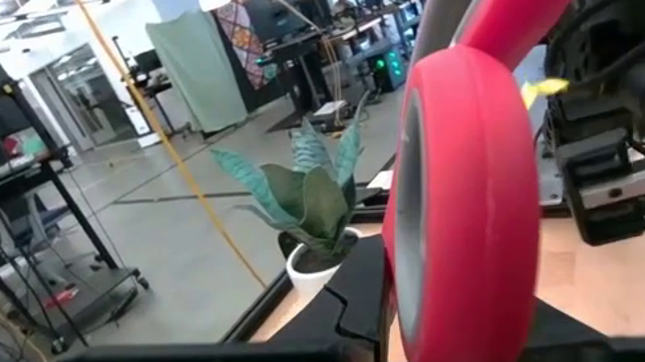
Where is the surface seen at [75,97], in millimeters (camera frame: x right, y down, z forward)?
(-2935, -1008, 5363)

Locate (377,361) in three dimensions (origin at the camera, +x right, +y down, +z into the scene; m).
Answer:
(0.008, 0.026, 0.061)

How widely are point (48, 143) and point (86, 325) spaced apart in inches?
43.26

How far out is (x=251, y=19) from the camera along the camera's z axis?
4.687 m

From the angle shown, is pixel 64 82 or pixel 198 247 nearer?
pixel 198 247

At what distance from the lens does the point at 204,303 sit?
2438mm

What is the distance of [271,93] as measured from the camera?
524.8 cm

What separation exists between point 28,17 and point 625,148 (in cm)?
610.9

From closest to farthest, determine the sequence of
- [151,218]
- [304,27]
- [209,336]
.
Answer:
[209,336], [151,218], [304,27]

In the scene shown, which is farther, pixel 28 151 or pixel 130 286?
pixel 130 286

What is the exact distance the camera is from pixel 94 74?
5.418 meters

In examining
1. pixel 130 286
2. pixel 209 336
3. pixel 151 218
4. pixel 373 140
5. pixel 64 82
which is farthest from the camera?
pixel 64 82

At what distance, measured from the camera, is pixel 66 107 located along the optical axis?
209.74 inches

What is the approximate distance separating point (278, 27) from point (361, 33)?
962mm

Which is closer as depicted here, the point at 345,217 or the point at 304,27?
the point at 345,217

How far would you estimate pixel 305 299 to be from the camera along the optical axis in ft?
1.639

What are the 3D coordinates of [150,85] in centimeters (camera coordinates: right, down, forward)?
(-210.1, -117.9, 542.9)

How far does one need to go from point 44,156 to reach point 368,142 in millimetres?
2319

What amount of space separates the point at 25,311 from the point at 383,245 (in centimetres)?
318.4

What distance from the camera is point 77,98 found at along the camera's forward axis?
5371 millimetres

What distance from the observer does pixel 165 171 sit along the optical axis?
5340mm

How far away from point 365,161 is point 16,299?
238.4cm

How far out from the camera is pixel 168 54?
190.80 inches
